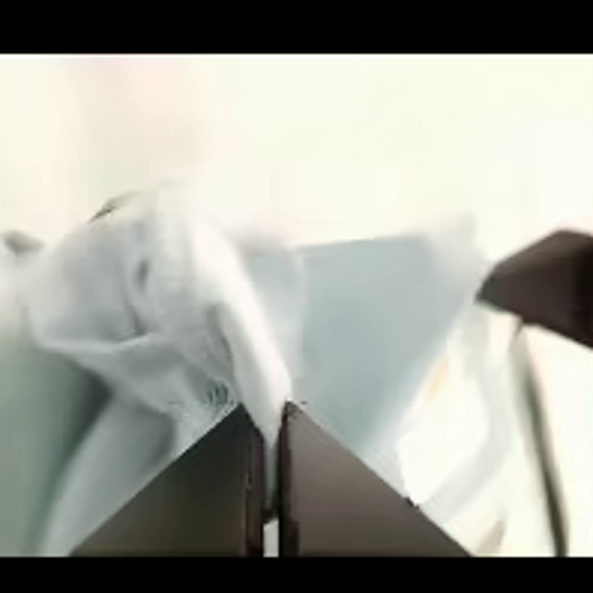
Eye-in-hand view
> Let me know whether pixel (10, 91) is farther from the camera than 20 centimetres.
yep
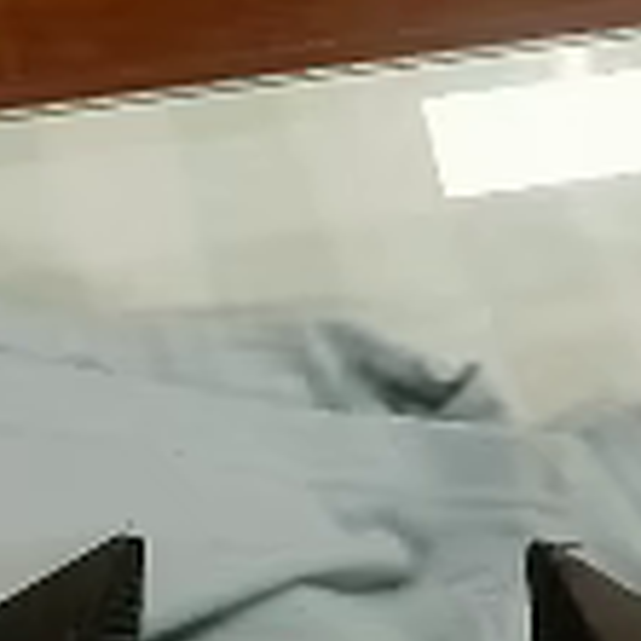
> Let me know whether pixel (545, 412) is farther from the camera than 70 centimetres.
nope
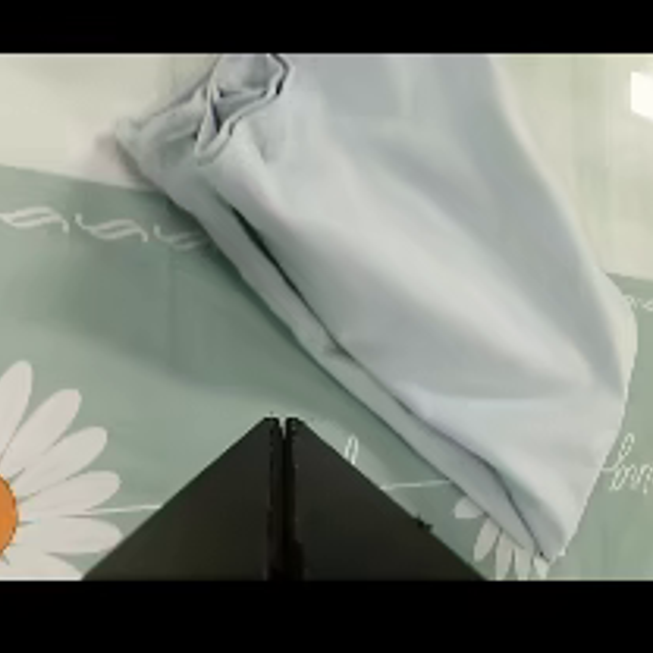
> Let me know whether pixel (92, 142) is farther from the camera than 24 centimetres.
yep
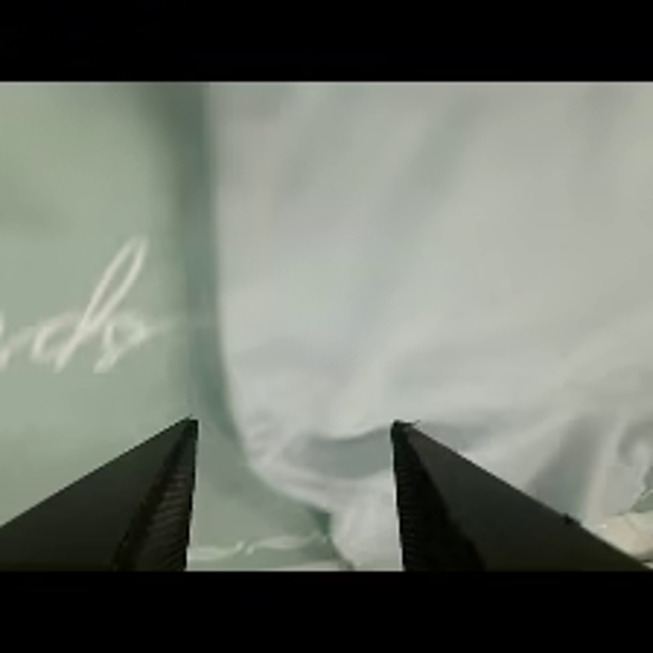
> Let me know whether pixel (115, 164) is farther from the camera than 40 centimetres.
nope
